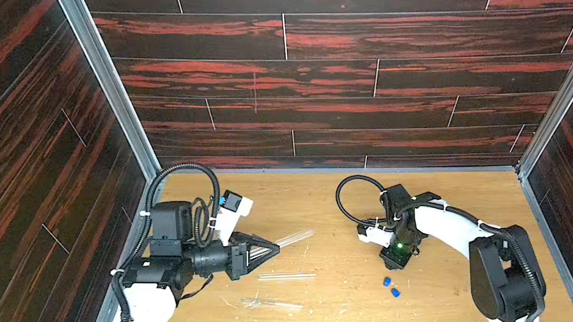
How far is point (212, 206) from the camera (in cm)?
65.3
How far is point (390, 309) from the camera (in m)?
0.932
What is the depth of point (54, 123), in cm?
80.4
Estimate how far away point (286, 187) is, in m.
1.174
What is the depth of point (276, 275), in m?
0.984
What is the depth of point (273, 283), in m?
0.982
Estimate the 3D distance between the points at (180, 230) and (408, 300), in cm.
57.9
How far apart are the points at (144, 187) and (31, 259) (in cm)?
52.1
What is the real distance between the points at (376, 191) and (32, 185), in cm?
69.3
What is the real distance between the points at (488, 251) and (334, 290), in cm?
46.5
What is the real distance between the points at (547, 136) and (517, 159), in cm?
12.9
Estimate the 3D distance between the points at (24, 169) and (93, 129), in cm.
25.5
